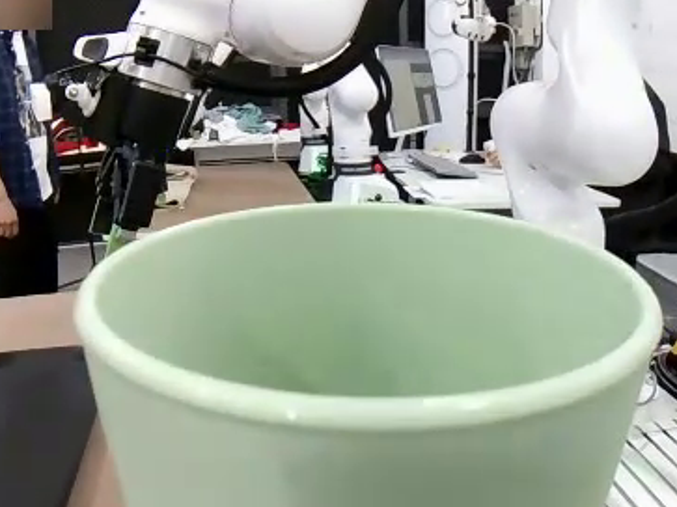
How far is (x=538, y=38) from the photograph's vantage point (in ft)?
14.972

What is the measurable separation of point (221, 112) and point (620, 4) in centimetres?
360.8

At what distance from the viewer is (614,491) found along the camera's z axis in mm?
640

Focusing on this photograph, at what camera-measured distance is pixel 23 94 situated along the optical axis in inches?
84.62

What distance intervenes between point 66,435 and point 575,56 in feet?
2.039

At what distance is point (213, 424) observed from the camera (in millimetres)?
63

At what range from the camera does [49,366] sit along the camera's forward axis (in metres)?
0.653

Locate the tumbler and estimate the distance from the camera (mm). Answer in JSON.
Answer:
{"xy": [364, 457], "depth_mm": 61}

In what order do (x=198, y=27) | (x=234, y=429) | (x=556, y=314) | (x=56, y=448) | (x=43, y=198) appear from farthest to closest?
1. (x=43, y=198)
2. (x=198, y=27)
3. (x=56, y=448)
4. (x=556, y=314)
5. (x=234, y=429)

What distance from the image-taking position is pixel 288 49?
1.799 ft

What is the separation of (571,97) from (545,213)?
152 millimetres

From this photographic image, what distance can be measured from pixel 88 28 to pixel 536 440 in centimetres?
504.9

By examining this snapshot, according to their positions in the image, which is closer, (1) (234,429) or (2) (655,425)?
(1) (234,429)

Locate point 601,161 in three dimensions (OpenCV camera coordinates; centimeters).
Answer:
(27.0, -10.0, 66.0)

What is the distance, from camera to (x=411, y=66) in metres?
2.786

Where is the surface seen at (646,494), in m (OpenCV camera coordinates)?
(0.324, 0.248, 0.625)

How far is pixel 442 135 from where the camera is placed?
3359mm
